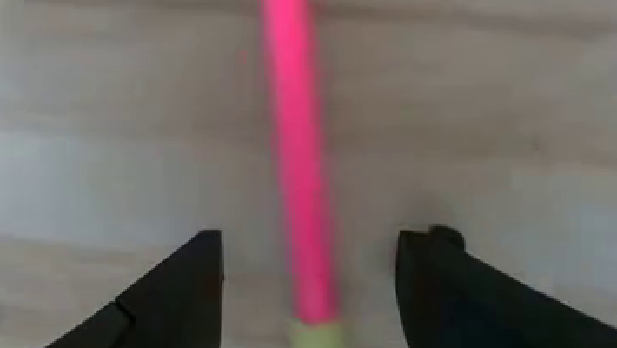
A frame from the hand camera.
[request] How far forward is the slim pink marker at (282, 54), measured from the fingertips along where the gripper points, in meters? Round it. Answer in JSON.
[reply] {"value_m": 0.01}
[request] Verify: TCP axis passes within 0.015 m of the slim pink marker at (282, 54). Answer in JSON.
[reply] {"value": false}
